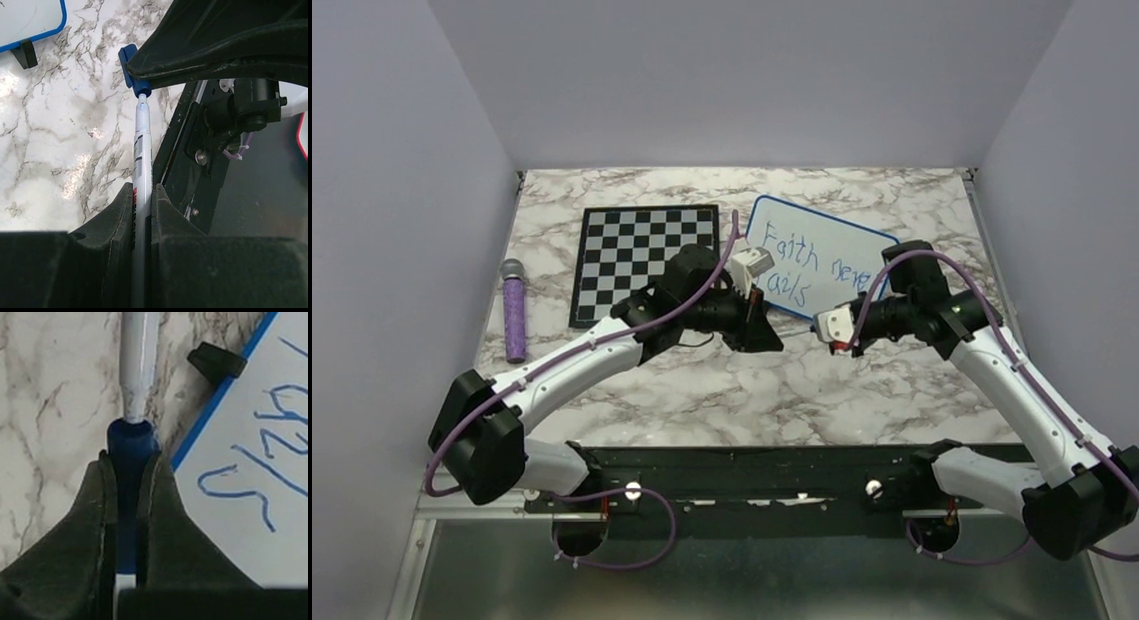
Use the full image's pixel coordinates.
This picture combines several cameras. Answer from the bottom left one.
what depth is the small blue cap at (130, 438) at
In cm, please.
13.9 cm or so.
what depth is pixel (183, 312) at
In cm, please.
37.3 cm or so.
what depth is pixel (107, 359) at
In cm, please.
35.1 cm or so.
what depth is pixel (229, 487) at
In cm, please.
34.5 cm or so.
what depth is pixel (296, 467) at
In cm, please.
34.4 cm or so.
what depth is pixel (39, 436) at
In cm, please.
33.7 cm or so.
